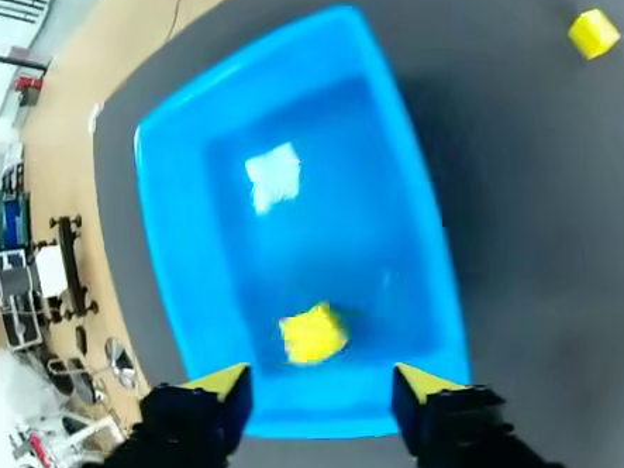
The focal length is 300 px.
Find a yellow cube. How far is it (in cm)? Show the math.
Position in the image: (314, 334)
Edge pixels: (303, 313), (323, 361)
Size in pixels = √((323 − 303)² + (361 − 313)²) = 52 px
Actual size ≈ 3.4 cm
Depth = focal length × actual size / size in pixels = 300 × 3.4 / 52 = 19.6 cm
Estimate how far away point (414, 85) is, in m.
0.179
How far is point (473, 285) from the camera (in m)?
0.183
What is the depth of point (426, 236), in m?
0.126
